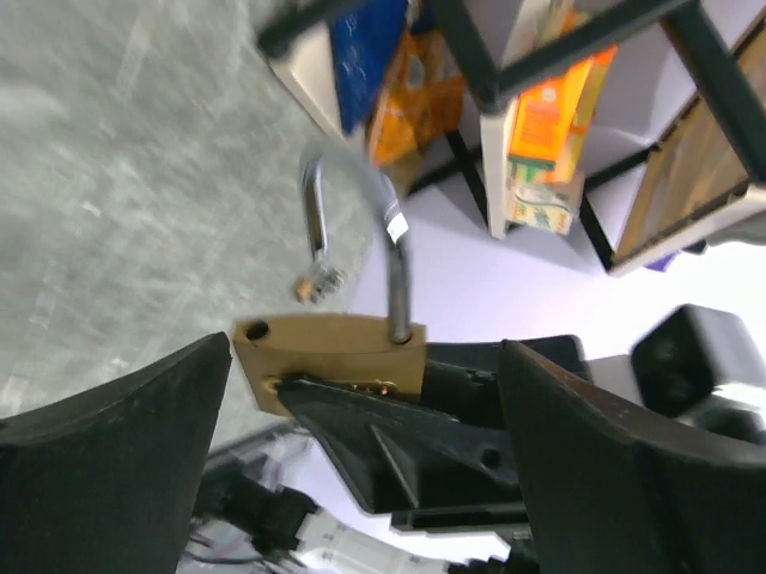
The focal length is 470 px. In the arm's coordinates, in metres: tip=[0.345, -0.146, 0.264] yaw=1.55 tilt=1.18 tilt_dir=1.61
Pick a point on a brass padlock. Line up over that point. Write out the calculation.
Brass padlock: at (371, 353)
Going straight down, the gripper lands at: (314, 328)
Error right in the image ≈ 0.002 m
Error up in the image ≈ -0.006 m
Image right, in the arm's axes = (cos(yaw), sin(yaw)) = (cos(1.55), sin(1.55)) = (0.021, 1.000)
Image up, in the arm's axes = (-sin(yaw), cos(yaw)) = (-1.000, 0.021)
Move = error right × image right + error up × image up = 0.002 × (0.021, 1.000) + (-0.006) × (-1.000, 0.021) = (0.006, 0.002) m
Target = tip + move = (0.345, -0.146) + (0.006, 0.002) = (0.351, -0.144) m
Length of the move = √(0.006² + 0.002²) = 0.006 m
Lined up before moving (within 0.02 m)? 0.006 < 0.02, so yes
